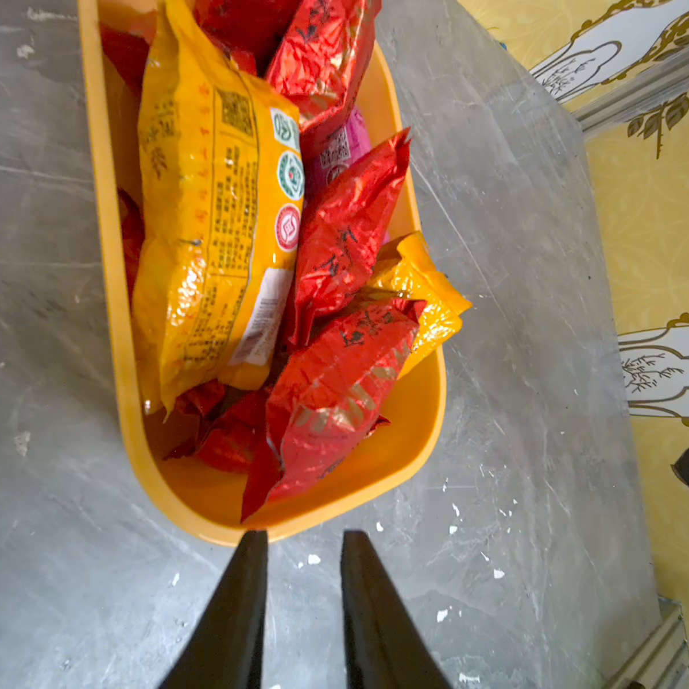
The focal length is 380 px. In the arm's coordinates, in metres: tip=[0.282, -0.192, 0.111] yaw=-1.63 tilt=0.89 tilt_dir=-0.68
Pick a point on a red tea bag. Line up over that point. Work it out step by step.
Red tea bag: at (348, 216)
Where the gripper would land: (225, 519)
Gap right in the picture ≈ 0.036 m
Gap up in the picture ≈ 0.104 m
Picture right, in the arm's axes = (cos(yaw), sin(yaw)) = (cos(-1.63), sin(-1.63)) = (-0.059, -0.998)
Picture up, in the arm's axes = (-sin(yaw), cos(yaw)) = (0.998, -0.059)
Move = gap right * picture right + gap up * picture up = 0.036 * (-0.059, -0.998) + 0.104 * (0.998, -0.059) = (0.102, -0.042) m
New position = tip + move = (0.282, -0.192) + (0.102, -0.042) = (0.384, -0.234) m
Distance to move = sqrt(0.102^2 + (-0.042)^2) = 0.110 m
Lined up before moving (within 0.02 m)? 0.110 >= 0.02, so no
